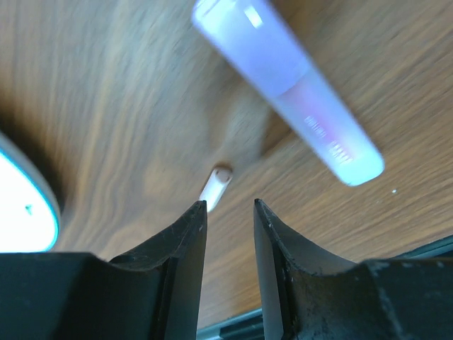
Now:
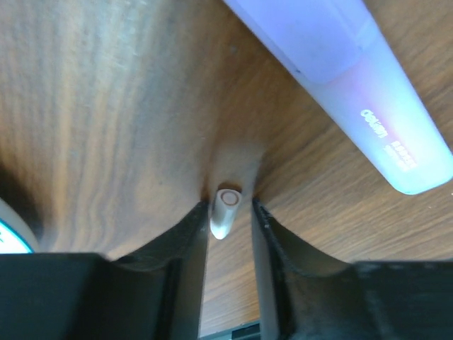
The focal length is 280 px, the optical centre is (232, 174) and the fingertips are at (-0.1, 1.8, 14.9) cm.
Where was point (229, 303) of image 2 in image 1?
[217, 292]
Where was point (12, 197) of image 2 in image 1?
[48, 175]
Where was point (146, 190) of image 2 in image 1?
[153, 175]
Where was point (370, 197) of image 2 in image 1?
[328, 190]
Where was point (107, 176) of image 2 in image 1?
[123, 162]
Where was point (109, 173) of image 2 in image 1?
[125, 159]
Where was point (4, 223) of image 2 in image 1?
[43, 195]
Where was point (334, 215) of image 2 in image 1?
[302, 206]
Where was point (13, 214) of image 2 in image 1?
[48, 188]
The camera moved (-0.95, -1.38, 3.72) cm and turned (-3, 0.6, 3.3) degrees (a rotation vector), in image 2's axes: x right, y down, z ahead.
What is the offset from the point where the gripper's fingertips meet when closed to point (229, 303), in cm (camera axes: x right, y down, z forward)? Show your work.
Same point in image 1: (217, 292)
Lens distortion: small
With the camera's turn undone = (217, 292) rotated by (3, -0.6, -3.3) degrees = (221, 276)
Shift in y = 276 - 303 = -27 px
Pixels from centre = 276 - 174 = 102 px
Depth = (focal length × move down - pixels from centre × move ahead) / shift = (280 × (-1.38) - 102 × 3.72) / (-27) = (-386.4 - 379.44) / (-27) = -765.84 / (-27) = 28.4 cm
Right of the camera ≈ -0.3 cm
Down from the camera ≈ 13.2 cm
From the fingertips = (right, down, depth) - fingertips = (-0.3, 13.2, 28.4) - (-0.1, 1.8, 14.9) = (-0.2, 11.4, 13.5) cm
Would the fingertips close on that exact spot? no
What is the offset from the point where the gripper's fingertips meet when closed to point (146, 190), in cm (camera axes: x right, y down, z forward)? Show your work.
Same point in image 1: (153, 175)
Lens distortion: small
With the camera's turn undone = (153, 175) rotated by (3, -0.6, -3.3) degrees = (150, 165)
Shift in y = 165 - 190 = -25 px
Pixels from centre = 165 - 174 = -9 px
Depth = (focal length × move down - pixels from centre × move ahead) / shift = (280 × (-1.38) - (-9) × 3.72) / (-25) = (-386.4 - (-33.48)) / (-25) = -352.92 / (-25) = 14.1 cm
Right of the camera = (x - centre x) × depth / focal length = (146 - 232) × 14.1 / 280 = -4.3 cm
Down from the camera = (y - centre y) × depth / focal length = (190 - 174) × 14.1 / 280 = 0.8 cm
From the fingertips = (right, down, depth) - fingertips = (-4.3, 0.8, 14.1) - (-0.1, 1.8, 14.9) = (-4.2, -1.0, -0.8) cm
Would the fingertips close on that exact spot? maybe
